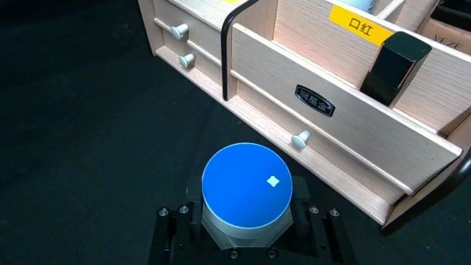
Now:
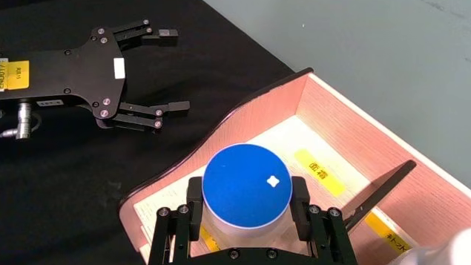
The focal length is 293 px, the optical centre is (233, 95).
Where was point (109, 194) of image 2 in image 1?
[119, 31]
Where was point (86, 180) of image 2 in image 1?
[96, 26]
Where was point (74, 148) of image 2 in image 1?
[79, 11]
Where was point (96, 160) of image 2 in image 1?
[101, 15]
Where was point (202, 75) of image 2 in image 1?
out of view
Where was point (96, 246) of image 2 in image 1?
[119, 58]
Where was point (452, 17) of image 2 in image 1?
out of view
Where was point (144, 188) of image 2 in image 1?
out of view
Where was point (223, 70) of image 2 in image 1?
out of view
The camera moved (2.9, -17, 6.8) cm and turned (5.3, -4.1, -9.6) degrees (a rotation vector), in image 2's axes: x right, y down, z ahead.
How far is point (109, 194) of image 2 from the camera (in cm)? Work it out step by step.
Match in image 1: (119, 31)
Lens distortion: small
Corrected for the turn = (119, 31) rotated by (-5.3, 4.1, 9.6) degrees = (154, 44)
Parallax in y = 44 − 194 = -150 px
Pixels from centre = 44 − 95 = -51 px
Depth = (focal length × move down − pixels from centre × move ahead) ÷ parallax = (293 × (-17) − (-51) × 6.8) ÷ (-150) = (-4981 − (-346.8)) ÷ (-150) = -4634.2 ÷ (-150) = 30.9 cm
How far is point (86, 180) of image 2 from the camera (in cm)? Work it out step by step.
Match in image 1: (96, 26)
Lens distortion: small
Corrected for the turn = (96, 26) rotated by (-5.3, 4.1, 9.6) degrees = (134, 37)
Parallax in y = 37 − 180 = -143 px
Pixels from centre = 37 − 95 = -58 px
Depth = (focal length × move down − pixels from centre × move ahead) ÷ parallax = (293 × (-17) − (-58) × 6.8) ÷ (-143) = (-4981 − (-394.4)) ÷ (-143) = -4586.6 ÷ (-143) = 32.1 cm
